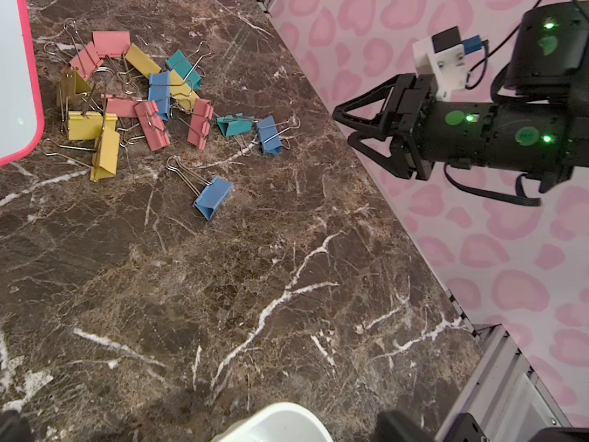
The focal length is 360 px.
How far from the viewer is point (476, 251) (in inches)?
27.80

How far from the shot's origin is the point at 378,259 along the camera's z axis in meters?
0.576

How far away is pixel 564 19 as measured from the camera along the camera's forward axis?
1.112 ft

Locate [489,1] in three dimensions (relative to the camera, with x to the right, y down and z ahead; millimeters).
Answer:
(263, -292, 603)

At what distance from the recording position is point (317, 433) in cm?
30.7

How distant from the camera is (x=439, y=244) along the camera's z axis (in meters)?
0.734

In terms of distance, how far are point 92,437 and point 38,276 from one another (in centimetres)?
12.7

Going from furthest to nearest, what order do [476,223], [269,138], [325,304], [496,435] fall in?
[476,223] → [496,435] → [269,138] → [325,304]

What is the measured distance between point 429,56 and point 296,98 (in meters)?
0.251

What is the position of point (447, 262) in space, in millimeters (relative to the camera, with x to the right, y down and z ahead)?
(257, 69, 735)

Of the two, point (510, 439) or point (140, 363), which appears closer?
point (140, 363)

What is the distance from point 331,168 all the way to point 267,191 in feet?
0.504

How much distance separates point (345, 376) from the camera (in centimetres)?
43.6

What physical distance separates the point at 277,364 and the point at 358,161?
0.387 meters

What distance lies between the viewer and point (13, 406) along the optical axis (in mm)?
217

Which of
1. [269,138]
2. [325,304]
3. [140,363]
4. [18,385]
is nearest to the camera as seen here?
[18,385]

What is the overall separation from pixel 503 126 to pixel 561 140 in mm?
40

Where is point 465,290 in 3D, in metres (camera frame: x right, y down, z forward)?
(0.285, 0.115, 0.733)

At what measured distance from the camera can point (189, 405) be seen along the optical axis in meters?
0.304

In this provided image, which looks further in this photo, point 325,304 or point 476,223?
point 476,223

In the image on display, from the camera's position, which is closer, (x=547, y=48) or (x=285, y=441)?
(x=285, y=441)

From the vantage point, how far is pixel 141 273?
12.72 inches

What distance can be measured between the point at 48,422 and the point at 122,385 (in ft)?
0.191
